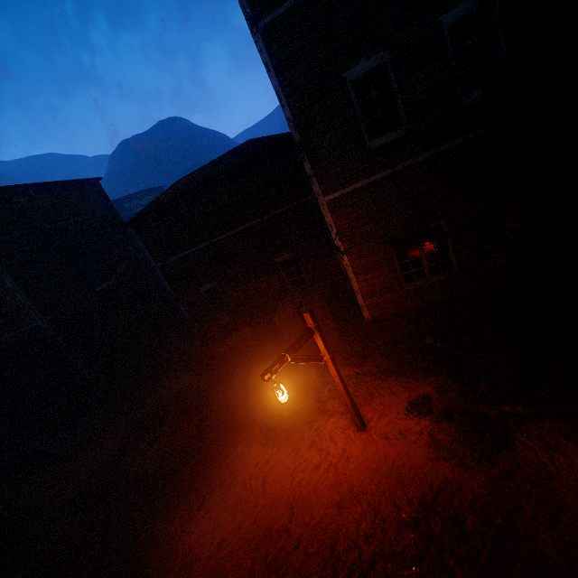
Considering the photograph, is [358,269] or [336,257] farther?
[336,257]

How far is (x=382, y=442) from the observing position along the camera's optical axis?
6426mm

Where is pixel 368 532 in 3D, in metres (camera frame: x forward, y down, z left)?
(5.05, 4.25, -1.38)

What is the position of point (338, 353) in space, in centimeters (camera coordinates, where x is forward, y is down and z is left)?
(949, 212, -162)

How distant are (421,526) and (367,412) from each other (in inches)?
104

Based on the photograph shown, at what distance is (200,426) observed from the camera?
32.0 feet

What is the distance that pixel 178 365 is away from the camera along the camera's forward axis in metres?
15.1

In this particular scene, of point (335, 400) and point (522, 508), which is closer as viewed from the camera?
point (522, 508)

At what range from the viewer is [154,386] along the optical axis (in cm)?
1406

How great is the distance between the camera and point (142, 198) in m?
48.5

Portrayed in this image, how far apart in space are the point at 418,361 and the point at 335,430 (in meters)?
3.02

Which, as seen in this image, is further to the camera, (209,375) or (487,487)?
(209,375)

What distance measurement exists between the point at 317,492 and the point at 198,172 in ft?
39.4

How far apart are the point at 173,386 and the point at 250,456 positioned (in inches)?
273

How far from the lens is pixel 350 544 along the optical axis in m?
5.01

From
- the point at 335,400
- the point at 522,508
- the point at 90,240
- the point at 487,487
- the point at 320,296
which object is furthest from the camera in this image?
the point at 90,240

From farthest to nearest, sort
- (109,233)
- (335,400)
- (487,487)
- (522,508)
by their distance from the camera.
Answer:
(109,233), (335,400), (487,487), (522,508)

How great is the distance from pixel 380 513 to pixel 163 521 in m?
5.32

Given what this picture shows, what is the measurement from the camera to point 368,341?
991 centimetres

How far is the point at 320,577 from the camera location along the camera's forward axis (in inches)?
188

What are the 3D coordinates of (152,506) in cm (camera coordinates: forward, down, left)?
(760, 571, 360)

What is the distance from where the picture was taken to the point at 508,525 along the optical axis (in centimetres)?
436

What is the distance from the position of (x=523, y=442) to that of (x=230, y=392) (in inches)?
337
